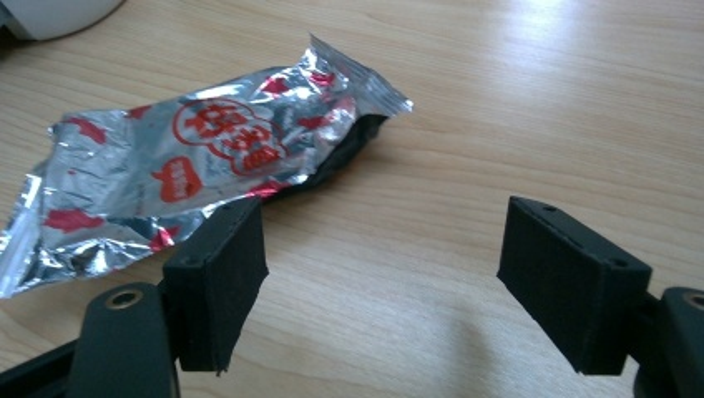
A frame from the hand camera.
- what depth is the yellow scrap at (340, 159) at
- I can't find the yellow scrap in this picture.
- Compute the norm of the vector from pixel (75, 204) to the crinkled foil packet at (206, 174).
- 4.7 centimetres
- please estimate depth for pixel (271, 332)
- 12.4 centimetres
